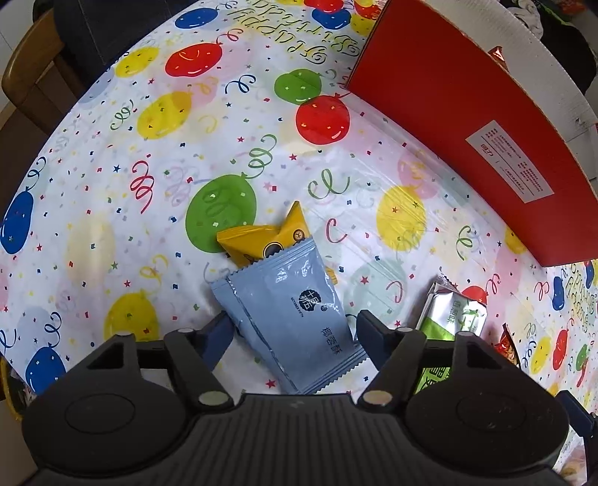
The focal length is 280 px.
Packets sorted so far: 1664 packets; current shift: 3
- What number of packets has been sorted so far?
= 1664 packets
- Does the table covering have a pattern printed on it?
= Yes, it does.
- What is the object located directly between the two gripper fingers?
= It is a sealed grey-blue packet.
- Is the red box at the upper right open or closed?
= The red box is open at the top.
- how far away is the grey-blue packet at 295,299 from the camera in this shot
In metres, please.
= 0.141
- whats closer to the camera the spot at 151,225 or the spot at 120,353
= spot at 120,353
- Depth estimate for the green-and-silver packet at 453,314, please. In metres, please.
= 0.159
